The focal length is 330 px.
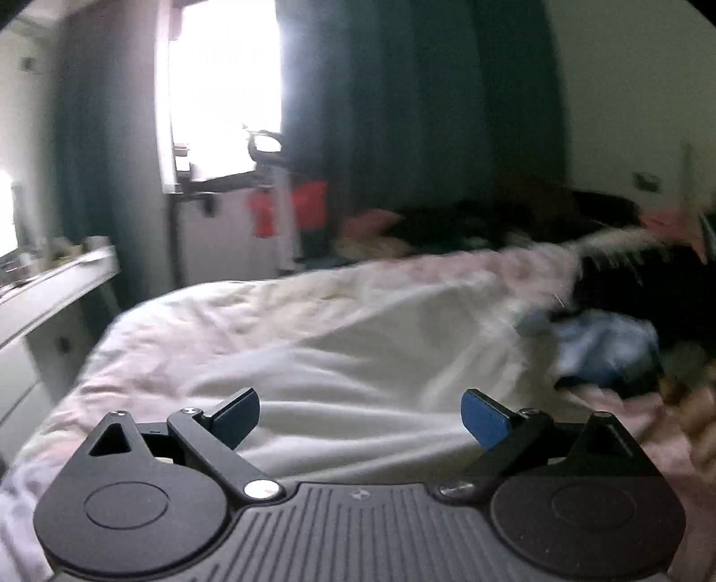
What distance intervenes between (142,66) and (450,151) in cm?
181.6

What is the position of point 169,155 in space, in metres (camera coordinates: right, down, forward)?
(-1.057, -0.852, 1.488)

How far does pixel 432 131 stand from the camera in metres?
1.55

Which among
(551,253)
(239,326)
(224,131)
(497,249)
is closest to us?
(239,326)

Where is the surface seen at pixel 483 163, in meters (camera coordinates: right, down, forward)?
(0.670, -0.804, 1.634)

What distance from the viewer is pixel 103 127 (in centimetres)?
120.6

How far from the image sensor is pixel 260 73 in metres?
1.39

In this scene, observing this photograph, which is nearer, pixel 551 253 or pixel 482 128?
pixel 551 253

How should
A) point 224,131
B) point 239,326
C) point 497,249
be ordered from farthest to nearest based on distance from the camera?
point 224,131, point 497,249, point 239,326

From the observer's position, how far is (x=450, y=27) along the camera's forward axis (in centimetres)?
131.9

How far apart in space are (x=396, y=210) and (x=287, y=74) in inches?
35.68

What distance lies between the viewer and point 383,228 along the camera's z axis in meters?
1.47

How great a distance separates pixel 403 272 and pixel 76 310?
185.5 centimetres

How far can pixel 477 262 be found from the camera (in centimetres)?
68.1

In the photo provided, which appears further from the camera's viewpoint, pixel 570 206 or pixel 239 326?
pixel 570 206

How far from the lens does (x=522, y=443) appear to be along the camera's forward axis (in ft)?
0.25

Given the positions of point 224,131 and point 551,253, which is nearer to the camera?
point 551,253

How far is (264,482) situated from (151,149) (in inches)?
77.78

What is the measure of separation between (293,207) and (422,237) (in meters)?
0.55

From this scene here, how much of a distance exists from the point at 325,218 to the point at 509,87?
1.33 metres

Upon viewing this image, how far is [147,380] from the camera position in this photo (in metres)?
0.36

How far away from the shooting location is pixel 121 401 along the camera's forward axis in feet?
1.06

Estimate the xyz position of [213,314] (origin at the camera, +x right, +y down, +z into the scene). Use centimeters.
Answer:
(-25.3, 0.7, 53.8)
